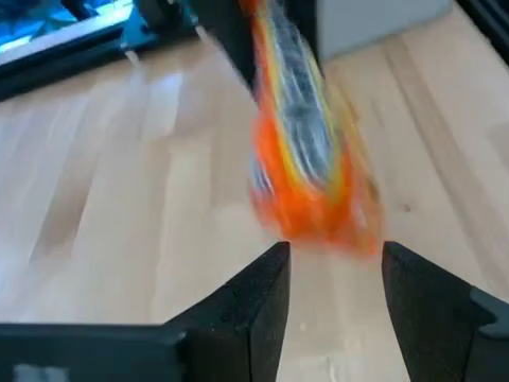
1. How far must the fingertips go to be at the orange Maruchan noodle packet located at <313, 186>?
28 mm
